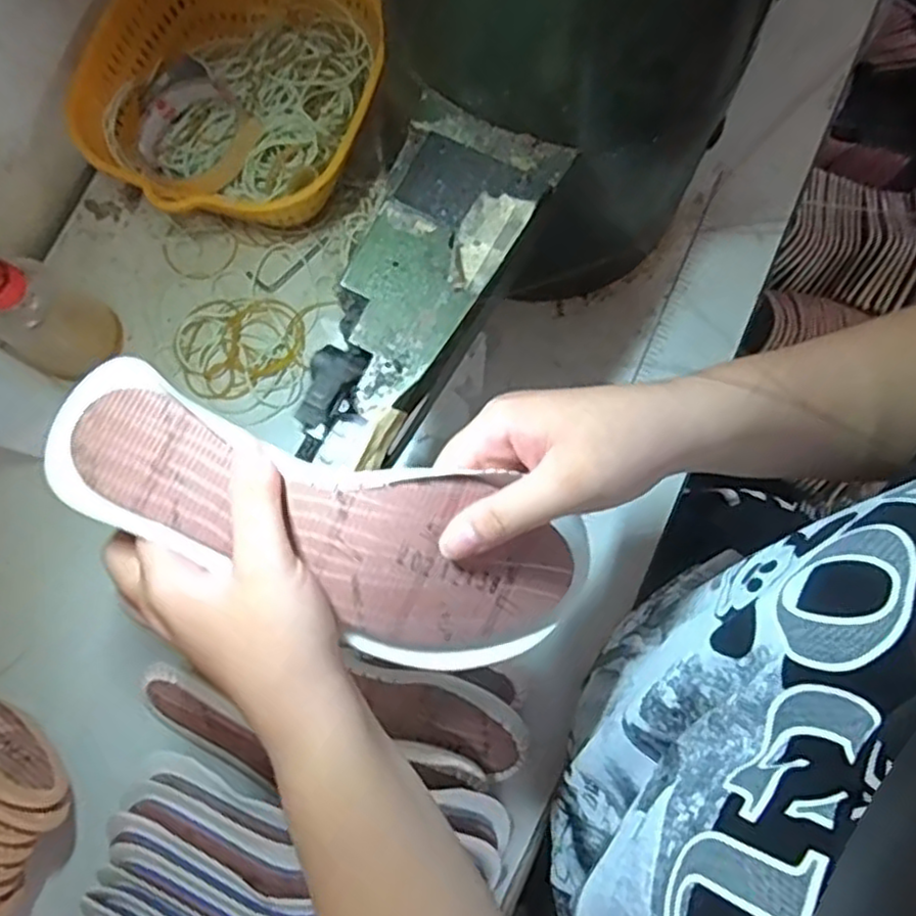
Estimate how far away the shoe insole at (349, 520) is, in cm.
33.3
